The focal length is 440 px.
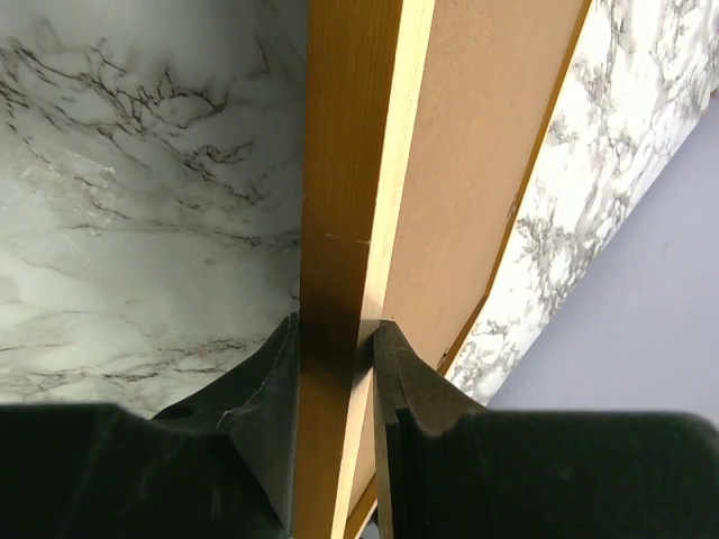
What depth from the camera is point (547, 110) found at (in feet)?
1.200

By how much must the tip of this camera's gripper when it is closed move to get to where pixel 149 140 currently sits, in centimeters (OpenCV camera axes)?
(-8.7, -7.7, 4.2)

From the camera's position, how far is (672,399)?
0.675 m

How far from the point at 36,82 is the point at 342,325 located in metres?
0.143

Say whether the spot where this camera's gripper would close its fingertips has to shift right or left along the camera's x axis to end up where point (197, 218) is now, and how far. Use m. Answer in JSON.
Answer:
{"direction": "left", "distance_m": 0.079}

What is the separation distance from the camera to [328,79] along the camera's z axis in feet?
0.304

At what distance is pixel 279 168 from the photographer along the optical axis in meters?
0.243

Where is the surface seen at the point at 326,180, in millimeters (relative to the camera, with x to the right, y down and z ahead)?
(-8, -22, 103)

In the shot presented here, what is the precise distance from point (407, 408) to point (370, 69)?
0.216 feet

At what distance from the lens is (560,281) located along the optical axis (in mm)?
688

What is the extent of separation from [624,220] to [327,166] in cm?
79.6

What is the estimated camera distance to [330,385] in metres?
0.138

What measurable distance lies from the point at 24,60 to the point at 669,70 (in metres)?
0.645

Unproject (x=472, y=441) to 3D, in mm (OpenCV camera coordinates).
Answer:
(10, 15, 39)

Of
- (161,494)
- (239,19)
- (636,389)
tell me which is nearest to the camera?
(161,494)

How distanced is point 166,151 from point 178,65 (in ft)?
0.121

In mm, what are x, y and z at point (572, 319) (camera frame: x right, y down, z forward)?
(370, 79, 771)

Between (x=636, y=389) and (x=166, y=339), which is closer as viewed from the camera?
(x=166, y=339)

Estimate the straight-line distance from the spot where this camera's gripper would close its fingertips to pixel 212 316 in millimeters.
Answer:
146

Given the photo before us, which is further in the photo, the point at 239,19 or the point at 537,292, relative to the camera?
the point at 537,292

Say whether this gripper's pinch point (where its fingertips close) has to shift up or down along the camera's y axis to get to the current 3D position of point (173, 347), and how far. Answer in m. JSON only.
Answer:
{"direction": "down", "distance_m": 0.024}

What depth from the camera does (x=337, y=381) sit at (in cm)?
13.6

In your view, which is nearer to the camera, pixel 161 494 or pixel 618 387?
pixel 161 494

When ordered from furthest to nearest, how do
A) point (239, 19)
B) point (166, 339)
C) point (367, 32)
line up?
point (166, 339) > point (239, 19) > point (367, 32)

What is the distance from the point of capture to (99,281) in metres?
0.210

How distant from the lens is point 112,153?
0.185 metres

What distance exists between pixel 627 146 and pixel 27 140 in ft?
2.097
